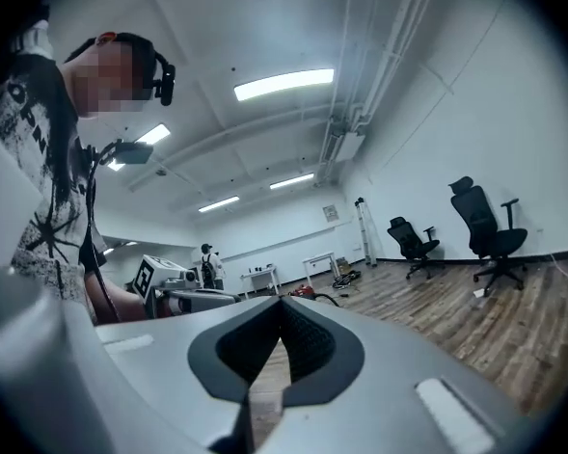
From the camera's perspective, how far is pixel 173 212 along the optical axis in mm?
3979

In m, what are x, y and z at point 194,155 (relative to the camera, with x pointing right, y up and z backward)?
(-1.824, 1.456, -2.533)

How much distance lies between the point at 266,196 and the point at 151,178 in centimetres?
345.6

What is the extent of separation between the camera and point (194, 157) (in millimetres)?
2533

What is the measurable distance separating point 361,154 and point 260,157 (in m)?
2.543

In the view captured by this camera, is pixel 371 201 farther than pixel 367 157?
Yes

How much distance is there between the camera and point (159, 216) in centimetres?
344.1

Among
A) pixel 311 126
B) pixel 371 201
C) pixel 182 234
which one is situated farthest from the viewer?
pixel 182 234

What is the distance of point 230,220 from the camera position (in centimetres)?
519.7

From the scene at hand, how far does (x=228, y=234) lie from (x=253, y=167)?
2643mm

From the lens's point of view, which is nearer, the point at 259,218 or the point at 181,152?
the point at 181,152

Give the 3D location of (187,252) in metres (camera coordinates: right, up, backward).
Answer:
(-3.719, -0.972, -5.012)

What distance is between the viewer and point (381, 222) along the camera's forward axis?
3327mm

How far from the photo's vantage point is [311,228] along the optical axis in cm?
502.2

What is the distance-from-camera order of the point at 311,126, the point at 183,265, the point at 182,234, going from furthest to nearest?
the point at 183,265, the point at 182,234, the point at 311,126

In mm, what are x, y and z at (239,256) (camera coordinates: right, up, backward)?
(-1583, -1069, -5048)

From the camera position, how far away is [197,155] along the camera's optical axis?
2.529m

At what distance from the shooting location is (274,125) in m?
2.543

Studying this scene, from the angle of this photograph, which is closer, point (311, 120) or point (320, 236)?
point (311, 120)

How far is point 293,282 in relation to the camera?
476.7cm

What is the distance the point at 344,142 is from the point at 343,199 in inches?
104.86

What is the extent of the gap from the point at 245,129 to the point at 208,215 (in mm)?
3622

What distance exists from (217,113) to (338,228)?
4728 mm
